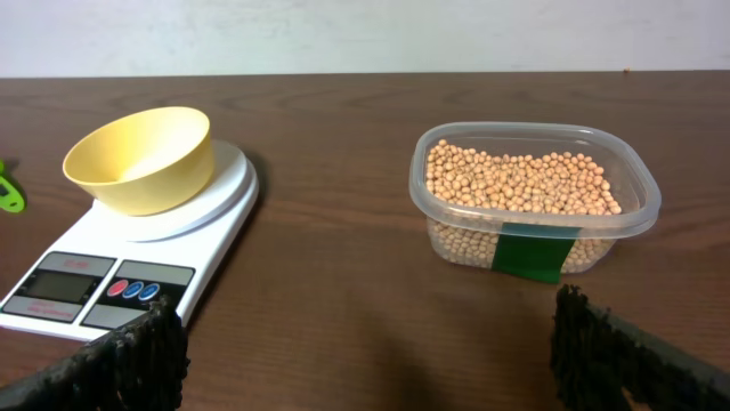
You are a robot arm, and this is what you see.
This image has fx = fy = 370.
**Question:** Is the beans less or more of a hazard to an arm working on the left side of the view than to one on the right?
**Answer:** Less.

**Question:** Would shifting the gripper slightly leftward, as seen by the camera, bring it nearer to the beans?
**Answer:** No.

**Question:** If the tub seen at (534, 257) were pushed a little toward the right edge of the frame, would it get farther from the centre?
**Answer:** Yes.

